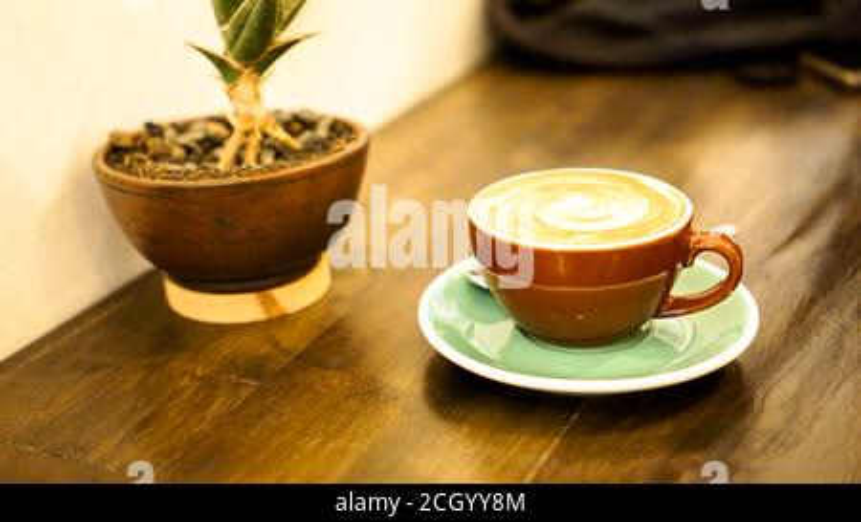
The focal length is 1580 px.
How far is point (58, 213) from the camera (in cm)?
85.3
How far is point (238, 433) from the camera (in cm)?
73.0
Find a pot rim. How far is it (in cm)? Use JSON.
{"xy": [236, 180], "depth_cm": 79.1}
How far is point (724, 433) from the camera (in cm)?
70.8
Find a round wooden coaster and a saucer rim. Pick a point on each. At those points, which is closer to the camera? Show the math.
Round wooden coaster: pixel (249, 301), depth ≈ 83.6 cm
Saucer rim: pixel (590, 385), depth ≈ 70.6 cm
Depths: 70.6 < 83.6
Closer to the camera: saucer rim
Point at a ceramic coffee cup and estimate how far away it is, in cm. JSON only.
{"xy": [594, 255], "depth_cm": 70.5}
